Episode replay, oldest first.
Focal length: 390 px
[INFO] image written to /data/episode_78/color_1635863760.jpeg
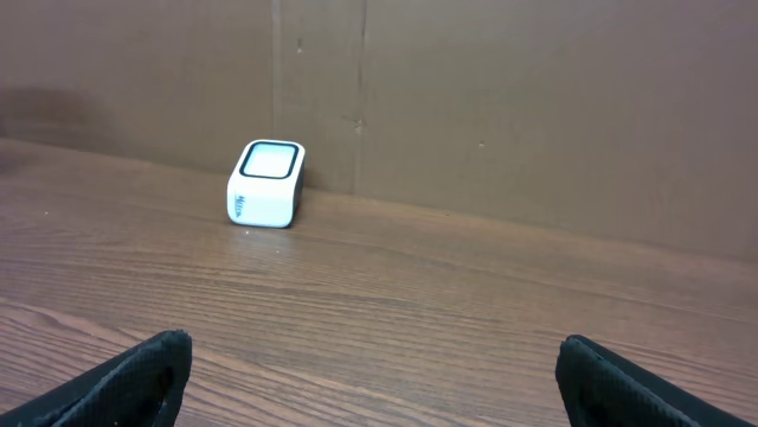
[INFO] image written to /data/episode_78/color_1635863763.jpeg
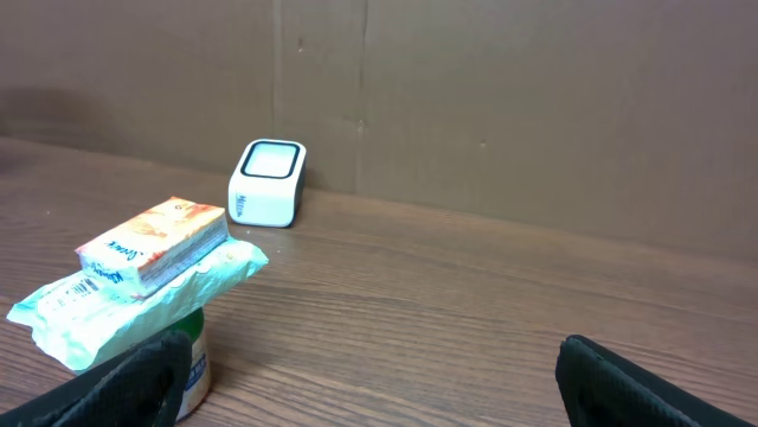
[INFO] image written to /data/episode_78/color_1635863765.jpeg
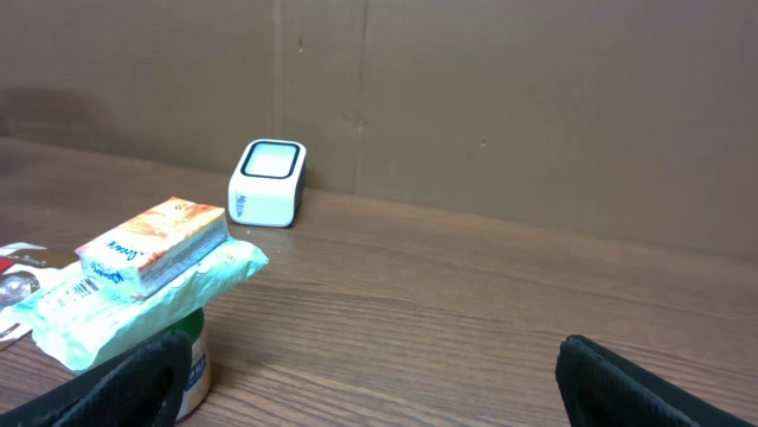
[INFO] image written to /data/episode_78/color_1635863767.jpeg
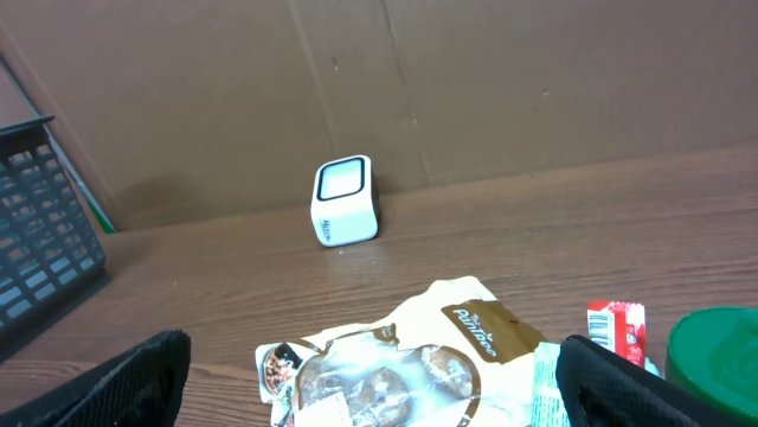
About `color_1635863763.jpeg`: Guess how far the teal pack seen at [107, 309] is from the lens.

213mm.

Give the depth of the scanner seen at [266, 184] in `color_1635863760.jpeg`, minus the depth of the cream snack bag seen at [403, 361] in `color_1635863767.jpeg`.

204mm.

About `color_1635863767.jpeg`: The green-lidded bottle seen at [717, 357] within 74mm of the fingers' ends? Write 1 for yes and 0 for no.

0

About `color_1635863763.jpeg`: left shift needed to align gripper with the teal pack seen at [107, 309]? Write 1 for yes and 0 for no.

1

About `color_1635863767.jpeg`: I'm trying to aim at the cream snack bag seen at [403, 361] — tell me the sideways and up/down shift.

Right by 21mm / down by 161mm.

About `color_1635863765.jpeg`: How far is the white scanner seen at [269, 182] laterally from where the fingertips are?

Left by 143mm.

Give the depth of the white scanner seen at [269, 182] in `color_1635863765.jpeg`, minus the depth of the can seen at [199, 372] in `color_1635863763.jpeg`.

242mm.

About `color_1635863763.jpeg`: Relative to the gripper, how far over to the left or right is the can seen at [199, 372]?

Left by 123mm.

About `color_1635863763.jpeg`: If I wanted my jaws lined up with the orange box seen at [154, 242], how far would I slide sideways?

Left by 134mm.

